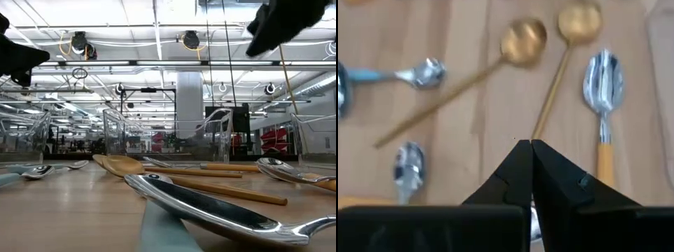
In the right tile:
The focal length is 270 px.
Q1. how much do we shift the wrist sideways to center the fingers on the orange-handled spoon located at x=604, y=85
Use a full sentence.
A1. Measured sideways from the fingers, the position of the orange-handled spoon located at x=604, y=85 is 8.7 centimeters to the right.

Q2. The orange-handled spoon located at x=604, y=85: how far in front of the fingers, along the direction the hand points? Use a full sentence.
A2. In the pointing direction, the distance still to close between the jaws and the orange-handled spoon located at x=604, y=85 is 15.9 centimeters.

